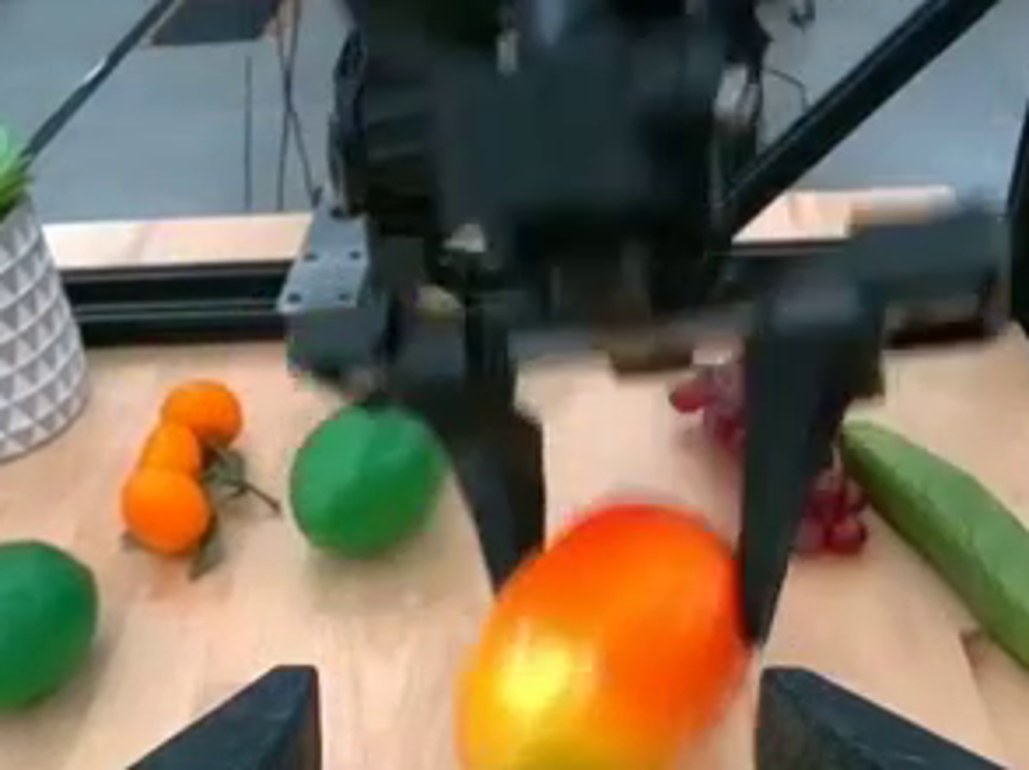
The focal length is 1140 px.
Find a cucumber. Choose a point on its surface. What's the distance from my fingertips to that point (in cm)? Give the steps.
Where the fingertips would meet: pixel (537, 727), depth ≈ 11.0 cm
Cucumber: pixel (1002, 572), depth ≈ 46.6 cm
Forward = object depth − fingertip depth = 46.6 − 11.0 = 35.6 cm
Right of the fingertips ≈ 22.5 cm
Down from the fingertips ≈ -0.1 cm
Straight-line distance = √(forward² + right² + down²) = √(35.6² + 22.5² + (-0.1)²) = 42.1 cm
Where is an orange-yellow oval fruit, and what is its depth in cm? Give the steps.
Location: (607, 659)
Opposite edges: (512, 581), (684, 741)
Span in the image = √((684 − 512)² + (741 − 581)²) = 235 px
Real span ≈ 5.2 cm
Distance = focal length × real span ÷ span in the image = 1140 × 5.2 ÷ 235 = 25.2 cm
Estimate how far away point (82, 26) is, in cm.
418.8
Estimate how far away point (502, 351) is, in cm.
30.4
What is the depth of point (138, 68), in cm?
375.4
